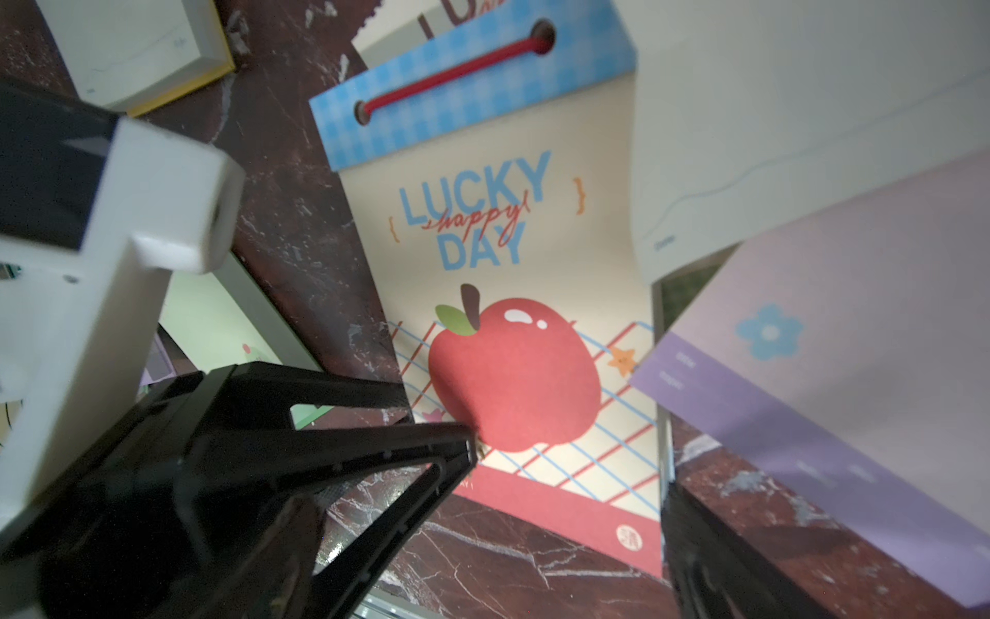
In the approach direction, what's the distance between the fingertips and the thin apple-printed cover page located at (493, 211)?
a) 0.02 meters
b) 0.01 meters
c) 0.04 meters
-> c) 0.04 meters
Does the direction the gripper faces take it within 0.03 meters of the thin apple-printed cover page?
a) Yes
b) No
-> b) No
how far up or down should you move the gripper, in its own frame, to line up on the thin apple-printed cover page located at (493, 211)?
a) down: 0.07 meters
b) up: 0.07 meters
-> b) up: 0.07 meters
